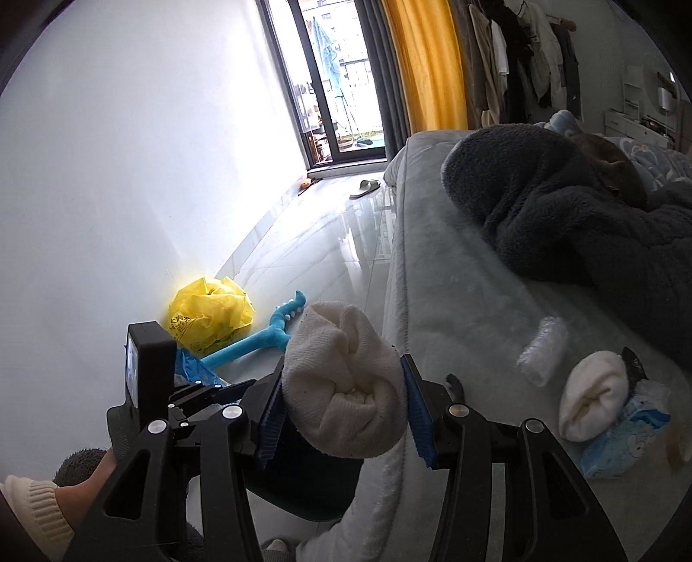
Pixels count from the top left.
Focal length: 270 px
**Which one is deeper in the image, the spot at (492,132) or the spot at (234,410)?**
The spot at (492,132).

**The spot at (441,338) is how far from the camera in inches?**
9.7 in.

**Which is at a greater distance from the camera, the spot at (538,254) or the spot at (442,228)?**
The spot at (442,228).

**Can you see whether the spot at (312,182) or the spot at (166,374) is farther from the camera?**
The spot at (312,182).

**what is distance between the spot at (538,254) and the spot at (492,132)
Measure in inches.**
6.9 in.

